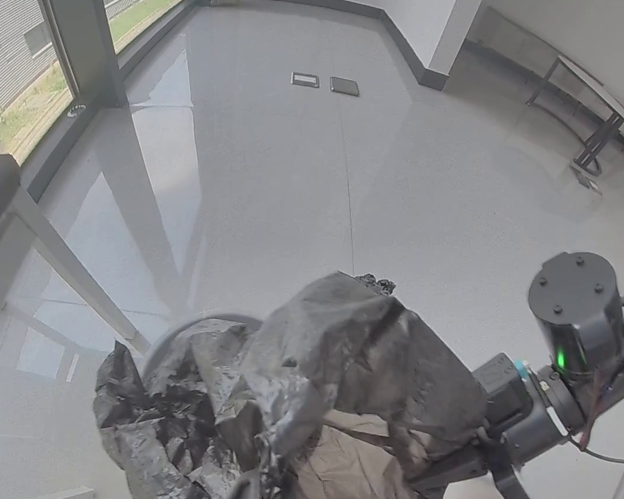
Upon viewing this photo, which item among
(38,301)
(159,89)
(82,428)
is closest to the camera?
(82,428)

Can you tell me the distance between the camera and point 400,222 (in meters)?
0.878

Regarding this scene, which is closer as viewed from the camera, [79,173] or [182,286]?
[182,286]

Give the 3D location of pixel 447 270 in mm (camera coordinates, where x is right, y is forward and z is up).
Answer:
(371, 817, -47)

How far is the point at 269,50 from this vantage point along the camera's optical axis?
4.732 ft

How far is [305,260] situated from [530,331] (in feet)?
2.240

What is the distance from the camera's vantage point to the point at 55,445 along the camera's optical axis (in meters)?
0.364

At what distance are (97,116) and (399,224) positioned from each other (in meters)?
1.098

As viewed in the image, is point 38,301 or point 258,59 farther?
point 258,59

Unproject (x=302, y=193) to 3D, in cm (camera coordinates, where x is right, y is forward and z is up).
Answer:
(-2.3, 86.0, 15.6)

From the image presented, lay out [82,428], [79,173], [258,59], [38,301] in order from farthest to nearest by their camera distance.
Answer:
[258,59], [79,173], [38,301], [82,428]

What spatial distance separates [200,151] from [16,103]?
23.06 inches

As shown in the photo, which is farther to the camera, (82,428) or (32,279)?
(32,279)

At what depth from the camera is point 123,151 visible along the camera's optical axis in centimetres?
84.2

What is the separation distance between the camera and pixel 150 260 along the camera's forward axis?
0.645 metres

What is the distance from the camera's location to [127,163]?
81.3cm

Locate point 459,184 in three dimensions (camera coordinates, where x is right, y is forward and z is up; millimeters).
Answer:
(524, 1064, 242)

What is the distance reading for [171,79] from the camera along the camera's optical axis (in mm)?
1140

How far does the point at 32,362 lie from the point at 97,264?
274 mm

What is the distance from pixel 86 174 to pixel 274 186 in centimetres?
56.7

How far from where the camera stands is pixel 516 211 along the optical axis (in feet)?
3.527

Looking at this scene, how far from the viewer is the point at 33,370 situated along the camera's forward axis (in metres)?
0.432

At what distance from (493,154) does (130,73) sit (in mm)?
1612
